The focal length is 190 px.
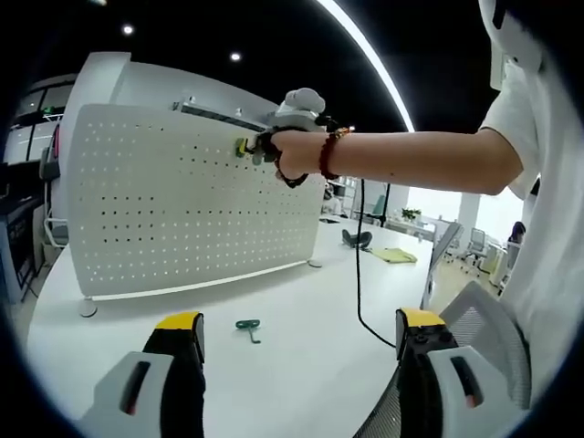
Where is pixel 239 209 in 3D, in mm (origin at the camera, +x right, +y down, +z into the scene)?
(-133, -33, 433)

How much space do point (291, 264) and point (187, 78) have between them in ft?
9.794

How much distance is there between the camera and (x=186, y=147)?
304mm

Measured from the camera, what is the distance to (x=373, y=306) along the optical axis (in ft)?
1.427

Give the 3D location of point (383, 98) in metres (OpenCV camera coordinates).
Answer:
(1.600, -2.316, 2.749)

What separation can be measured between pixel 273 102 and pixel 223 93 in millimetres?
1092

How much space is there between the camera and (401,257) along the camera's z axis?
87.0cm

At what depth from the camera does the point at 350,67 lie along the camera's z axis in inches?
82.77

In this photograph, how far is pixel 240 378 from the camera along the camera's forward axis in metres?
0.194

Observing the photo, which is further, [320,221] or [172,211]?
[320,221]

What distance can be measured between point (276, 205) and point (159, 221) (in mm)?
301

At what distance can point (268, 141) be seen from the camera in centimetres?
28.7

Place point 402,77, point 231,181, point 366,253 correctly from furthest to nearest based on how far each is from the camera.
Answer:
point 402,77, point 366,253, point 231,181

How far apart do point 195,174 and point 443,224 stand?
19.680ft

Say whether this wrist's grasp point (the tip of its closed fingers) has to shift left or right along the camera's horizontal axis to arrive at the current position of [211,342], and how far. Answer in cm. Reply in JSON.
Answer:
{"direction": "left", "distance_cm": 13.6}

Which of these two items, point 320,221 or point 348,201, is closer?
point 320,221

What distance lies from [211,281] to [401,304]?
50.9 cm

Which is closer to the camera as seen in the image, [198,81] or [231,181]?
[231,181]

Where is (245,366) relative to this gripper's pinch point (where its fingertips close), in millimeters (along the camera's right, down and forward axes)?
(-73, 157, 93)

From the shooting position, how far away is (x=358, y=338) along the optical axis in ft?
1.028

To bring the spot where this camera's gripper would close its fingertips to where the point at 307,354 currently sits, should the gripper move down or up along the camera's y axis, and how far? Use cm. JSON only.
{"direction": "down", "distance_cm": 16.4}

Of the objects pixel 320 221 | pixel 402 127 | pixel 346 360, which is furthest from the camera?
pixel 402 127

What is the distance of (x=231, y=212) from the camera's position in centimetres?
41.9

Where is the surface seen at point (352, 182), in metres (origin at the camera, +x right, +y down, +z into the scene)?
(1.441, -1.053, 4.788)

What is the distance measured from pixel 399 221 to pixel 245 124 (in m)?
3.060

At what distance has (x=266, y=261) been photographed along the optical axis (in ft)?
1.771

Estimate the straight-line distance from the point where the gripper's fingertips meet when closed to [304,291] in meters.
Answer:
0.374
